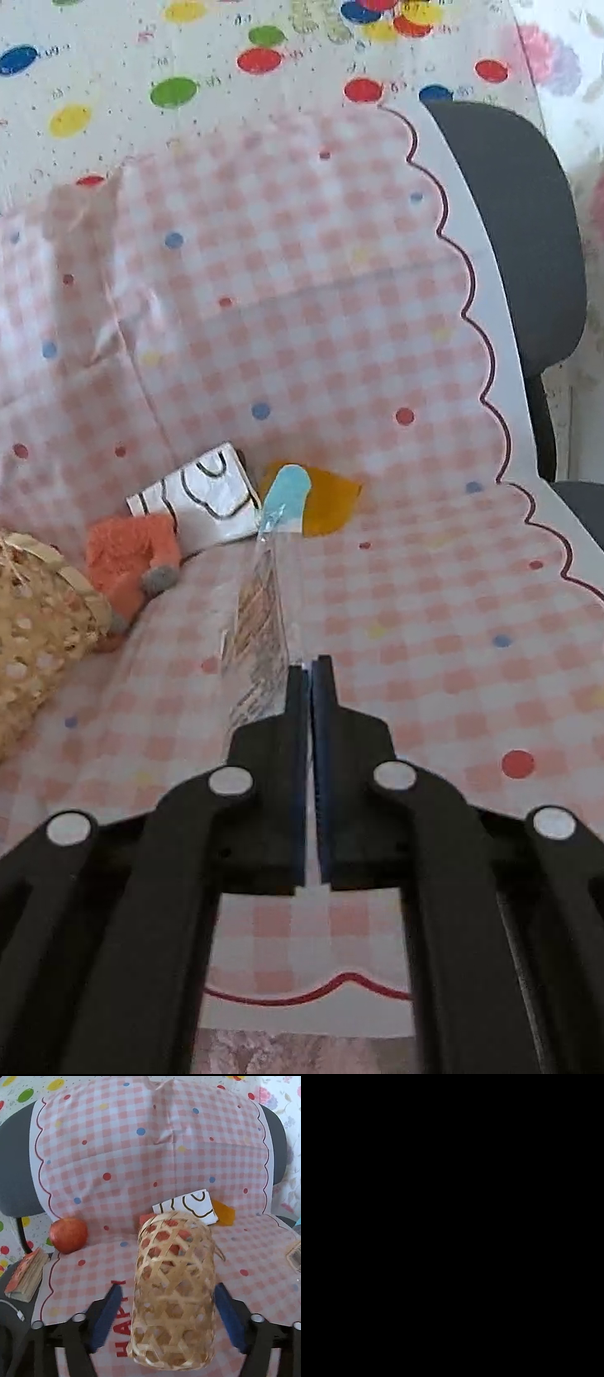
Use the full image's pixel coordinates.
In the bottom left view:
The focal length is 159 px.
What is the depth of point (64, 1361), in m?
0.12
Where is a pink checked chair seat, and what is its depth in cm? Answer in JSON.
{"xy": [89, 1276], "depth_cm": 22.4}
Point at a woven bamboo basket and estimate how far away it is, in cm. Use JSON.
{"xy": [174, 1302], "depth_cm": 9.9}
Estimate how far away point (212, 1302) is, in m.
0.11
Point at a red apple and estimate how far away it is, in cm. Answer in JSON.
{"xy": [68, 1235], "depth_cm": 25.2}
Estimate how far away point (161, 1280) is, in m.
0.11
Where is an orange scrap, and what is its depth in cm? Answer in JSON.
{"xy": [224, 1215], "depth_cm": 35.2}
